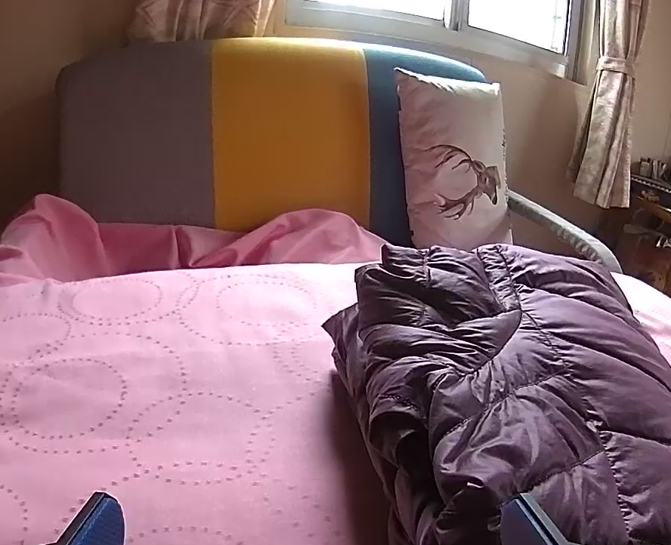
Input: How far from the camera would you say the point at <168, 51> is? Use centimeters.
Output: 97.9 centimeters
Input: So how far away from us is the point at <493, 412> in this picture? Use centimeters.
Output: 18.2 centimeters
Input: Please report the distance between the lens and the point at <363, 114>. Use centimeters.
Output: 113.1 centimeters
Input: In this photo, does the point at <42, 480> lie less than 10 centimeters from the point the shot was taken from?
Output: No
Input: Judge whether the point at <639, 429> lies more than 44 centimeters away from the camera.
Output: No
